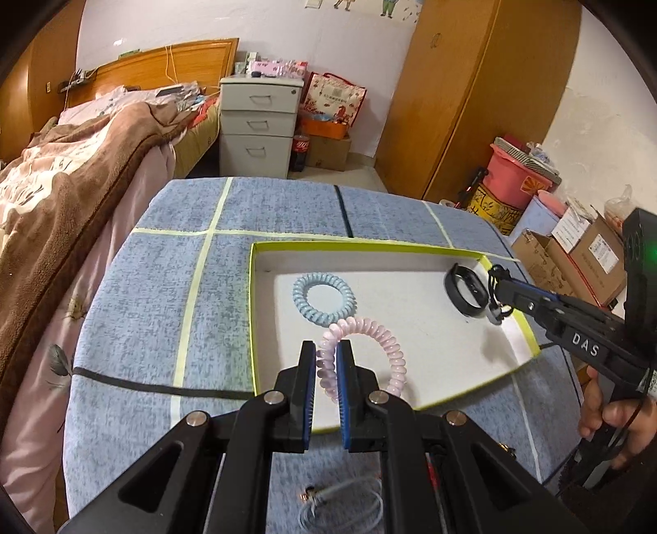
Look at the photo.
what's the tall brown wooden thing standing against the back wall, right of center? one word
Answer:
Wardrobe
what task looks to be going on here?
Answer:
Someone seems to be using a hand-held gripper to pick up or sort the small loops in the shallow box.
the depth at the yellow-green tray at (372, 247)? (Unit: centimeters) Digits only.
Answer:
23.7
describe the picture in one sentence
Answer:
A black gripper reaches toward a shallow box holding a blue coil, a pink coil and a black band on a blue cloth-covered table in a bedroom, while a hand holds another black device on the right.
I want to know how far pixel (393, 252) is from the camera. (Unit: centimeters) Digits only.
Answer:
24.7
